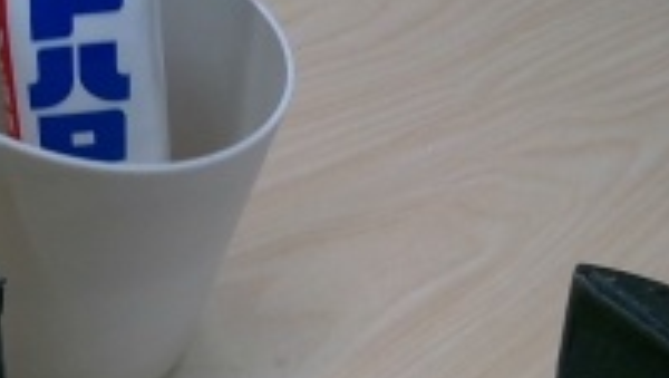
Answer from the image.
How far away from the viewer does the point at (108, 215) sit?
a) 82 millimeters
b) 123 millimeters
b)
Need to know if the point at (115, 35) is further from the camera than the point at (98, 332).
a) Yes
b) No
b)
Quick one: depth of the point at (640, 65)?
a) 679 millimeters
b) 420 millimeters
b)
Is the point at (85, 1) nearer than 80 millimeters to the camera or not?
a) Yes
b) No
b)
Give me the depth of the point at (560, 242).
a) 300 millimeters
b) 558 millimeters
a)
Work out how far the point at (115, 35) is from the point at (108, 215).
a) 23 millimeters
b) 34 millimeters
c) 15 millimeters
b)
